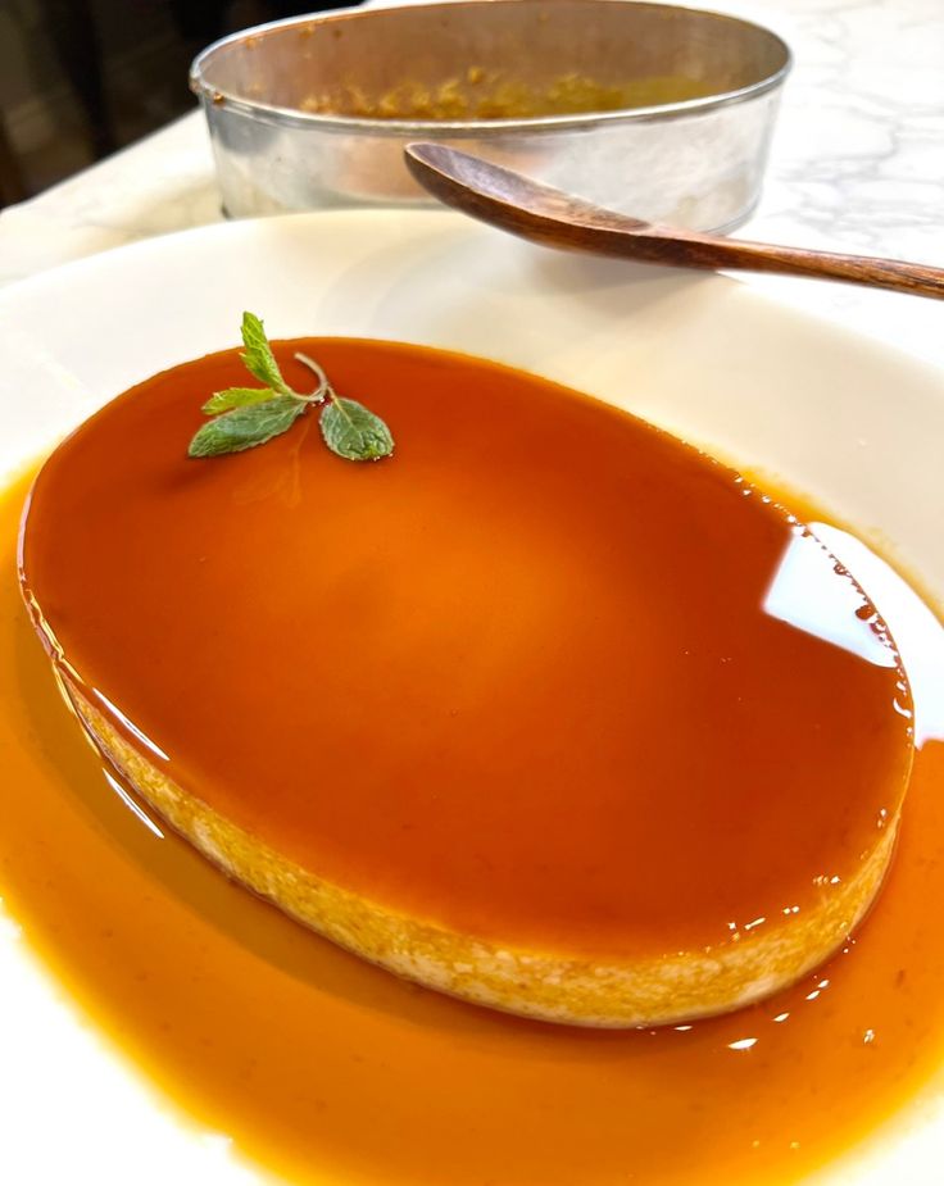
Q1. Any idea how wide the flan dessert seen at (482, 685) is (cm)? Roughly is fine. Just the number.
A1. 11

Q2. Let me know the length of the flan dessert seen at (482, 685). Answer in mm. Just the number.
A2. 171

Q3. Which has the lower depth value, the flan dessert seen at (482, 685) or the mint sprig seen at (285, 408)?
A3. flan dessert

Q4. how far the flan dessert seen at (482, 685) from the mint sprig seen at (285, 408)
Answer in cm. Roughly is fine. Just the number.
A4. 9

